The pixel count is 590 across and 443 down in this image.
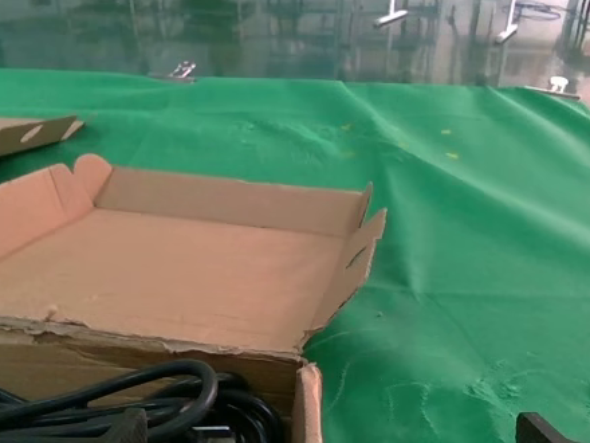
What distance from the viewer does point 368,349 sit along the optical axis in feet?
1.043

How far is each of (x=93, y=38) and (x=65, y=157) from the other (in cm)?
342.5

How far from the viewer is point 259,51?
3.230 meters

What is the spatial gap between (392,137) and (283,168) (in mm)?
127

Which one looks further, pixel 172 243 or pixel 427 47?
pixel 427 47

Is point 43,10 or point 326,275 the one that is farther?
point 43,10

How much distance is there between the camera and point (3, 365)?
0.291 meters

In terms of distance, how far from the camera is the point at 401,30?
3.370 meters

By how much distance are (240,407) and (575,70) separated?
3.050 m

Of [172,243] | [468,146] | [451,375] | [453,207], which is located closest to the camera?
[451,375]

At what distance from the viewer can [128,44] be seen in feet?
11.227

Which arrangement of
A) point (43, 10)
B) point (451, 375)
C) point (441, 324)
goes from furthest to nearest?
point (43, 10), point (441, 324), point (451, 375)

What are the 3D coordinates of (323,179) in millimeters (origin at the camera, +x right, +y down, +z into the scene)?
(27, -40, 495)

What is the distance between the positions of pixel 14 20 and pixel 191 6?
4.243ft

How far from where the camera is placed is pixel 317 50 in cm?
317.2

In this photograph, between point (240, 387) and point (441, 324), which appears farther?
point (441, 324)

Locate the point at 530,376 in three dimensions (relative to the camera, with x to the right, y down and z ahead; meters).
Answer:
(0.135, 0.089, 0.297)

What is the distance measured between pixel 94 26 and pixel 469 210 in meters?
3.928

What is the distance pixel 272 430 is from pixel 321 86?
52.4 centimetres

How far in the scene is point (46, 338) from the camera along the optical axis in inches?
11.44

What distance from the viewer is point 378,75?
2.820 meters

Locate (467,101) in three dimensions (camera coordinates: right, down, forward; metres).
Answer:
(0.217, -0.151, 0.648)

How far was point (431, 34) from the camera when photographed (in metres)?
3.295
